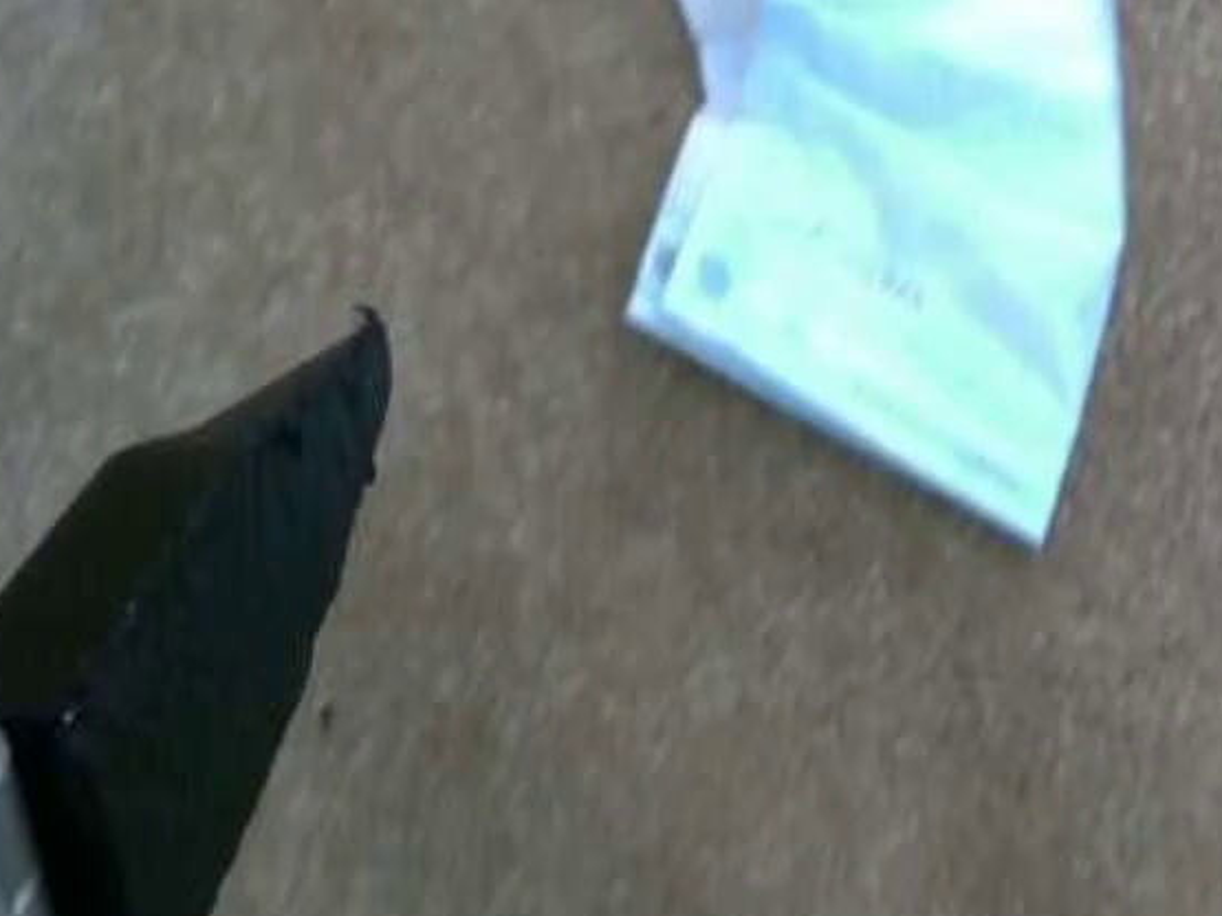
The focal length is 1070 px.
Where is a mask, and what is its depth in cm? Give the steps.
Pixel: (908, 106)
Opposite edges: (703, 84), (1125, 118)
Apparent size = sqrt((1125 - 703)^2 + (118 - 84)^2) = 423 px
Physical size: about 8.6 cm
Depth = focal length * physical size / apparent size = 1070 * 8.6 / 423 = 21.8 cm
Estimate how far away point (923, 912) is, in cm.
19.5
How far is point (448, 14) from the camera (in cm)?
24.3
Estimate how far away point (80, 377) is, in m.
0.229
